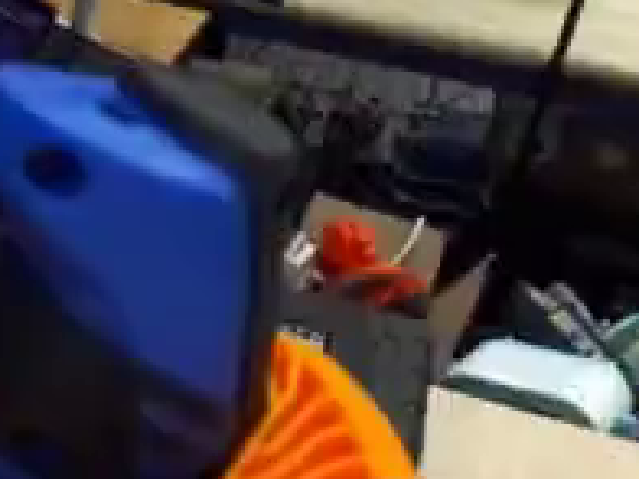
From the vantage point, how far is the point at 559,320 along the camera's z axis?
1077 millimetres

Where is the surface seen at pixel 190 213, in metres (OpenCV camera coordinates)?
(-0.016, -0.003, 0.150)

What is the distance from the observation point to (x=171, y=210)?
0.15 m

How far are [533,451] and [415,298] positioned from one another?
30.5cm

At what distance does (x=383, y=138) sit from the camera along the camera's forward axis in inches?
113.87

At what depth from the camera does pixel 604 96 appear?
80.24 inches

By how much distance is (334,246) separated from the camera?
3.873ft

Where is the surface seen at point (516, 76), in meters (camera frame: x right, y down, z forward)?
(0.302, -0.258, 2.026)

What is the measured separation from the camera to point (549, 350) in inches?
42.12

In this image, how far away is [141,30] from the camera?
5.666 feet

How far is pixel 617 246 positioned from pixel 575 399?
122.9 cm

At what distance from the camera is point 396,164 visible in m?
2.81

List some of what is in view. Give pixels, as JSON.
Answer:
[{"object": "blue handle", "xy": [112, 369]}]
